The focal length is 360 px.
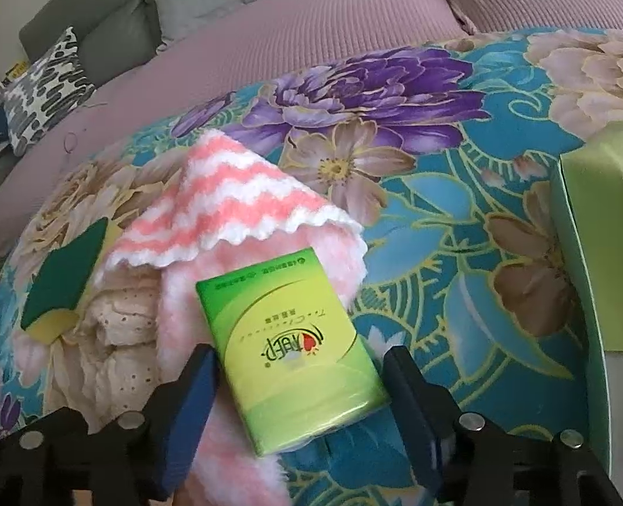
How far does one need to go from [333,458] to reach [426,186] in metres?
0.13

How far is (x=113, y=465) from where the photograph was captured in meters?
0.06

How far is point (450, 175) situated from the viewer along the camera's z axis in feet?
0.54

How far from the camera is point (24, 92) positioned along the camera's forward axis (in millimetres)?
849

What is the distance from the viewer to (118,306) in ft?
0.47

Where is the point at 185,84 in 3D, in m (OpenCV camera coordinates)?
(-0.177, -0.241, 0.447)

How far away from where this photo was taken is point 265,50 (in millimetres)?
391

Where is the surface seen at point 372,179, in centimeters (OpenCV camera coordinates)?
(3.3, -3.9, 18.5)

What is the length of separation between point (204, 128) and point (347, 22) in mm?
220

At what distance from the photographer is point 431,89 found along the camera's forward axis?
0.21m

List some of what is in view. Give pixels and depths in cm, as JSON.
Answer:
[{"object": "light green box", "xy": [591, 361], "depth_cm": 8.3}, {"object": "pink cover", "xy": [291, 17], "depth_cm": 43.7}, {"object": "green tissue pack", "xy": [291, 348], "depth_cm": 10.8}, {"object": "sponge", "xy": [64, 278], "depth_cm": 20.0}]

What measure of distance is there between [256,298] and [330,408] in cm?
4.3

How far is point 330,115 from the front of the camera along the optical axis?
237mm

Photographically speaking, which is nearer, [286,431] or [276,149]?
[286,431]

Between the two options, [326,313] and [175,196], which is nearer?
[326,313]

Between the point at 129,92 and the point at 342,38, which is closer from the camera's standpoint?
the point at 342,38

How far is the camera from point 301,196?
0.14 m

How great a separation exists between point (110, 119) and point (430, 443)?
68.6 centimetres
